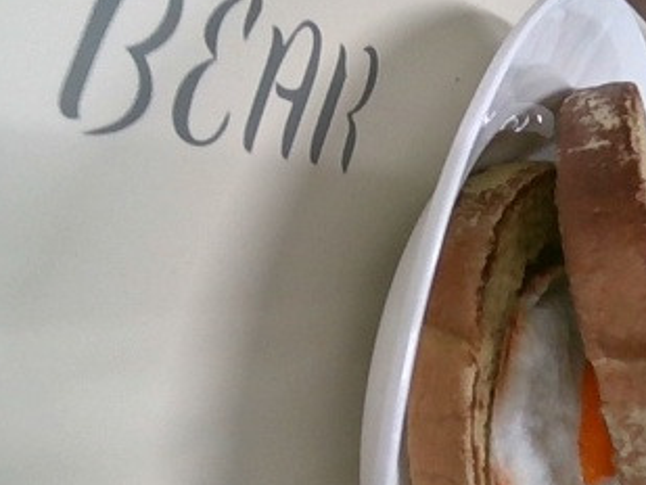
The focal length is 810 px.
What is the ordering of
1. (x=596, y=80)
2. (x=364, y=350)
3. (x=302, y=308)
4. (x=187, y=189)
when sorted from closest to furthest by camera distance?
(x=187, y=189) → (x=302, y=308) → (x=364, y=350) → (x=596, y=80)

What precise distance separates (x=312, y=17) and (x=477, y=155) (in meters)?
0.055

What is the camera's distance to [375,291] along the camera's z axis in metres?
0.206

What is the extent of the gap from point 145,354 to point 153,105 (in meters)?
0.044

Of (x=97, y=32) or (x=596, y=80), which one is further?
(x=596, y=80)

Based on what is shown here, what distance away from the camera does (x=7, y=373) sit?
0.128 metres

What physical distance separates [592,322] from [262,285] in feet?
0.229

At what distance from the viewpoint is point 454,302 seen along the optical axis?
178 millimetres

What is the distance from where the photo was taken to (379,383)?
0.528ft

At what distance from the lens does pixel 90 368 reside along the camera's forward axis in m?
0.140

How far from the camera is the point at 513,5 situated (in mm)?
247

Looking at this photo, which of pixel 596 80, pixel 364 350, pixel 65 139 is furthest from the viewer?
pixel 596 80

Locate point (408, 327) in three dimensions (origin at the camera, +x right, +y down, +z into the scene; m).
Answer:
(0.015, 0.015, 0.141)

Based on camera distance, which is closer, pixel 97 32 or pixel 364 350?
pixel 97 32

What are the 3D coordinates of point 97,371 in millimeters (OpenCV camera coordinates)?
(-37, 22, 142)

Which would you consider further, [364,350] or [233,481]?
[364,350]

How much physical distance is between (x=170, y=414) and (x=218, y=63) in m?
0.066

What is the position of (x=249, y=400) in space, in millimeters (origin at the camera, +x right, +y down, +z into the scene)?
(-15, 33, 173)

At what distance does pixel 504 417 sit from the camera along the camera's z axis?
0.595 ft

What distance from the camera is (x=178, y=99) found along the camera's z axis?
0.148 m

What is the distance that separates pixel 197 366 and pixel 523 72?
104mm

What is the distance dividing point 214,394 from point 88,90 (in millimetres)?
64

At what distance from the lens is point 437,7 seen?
8.32 inches
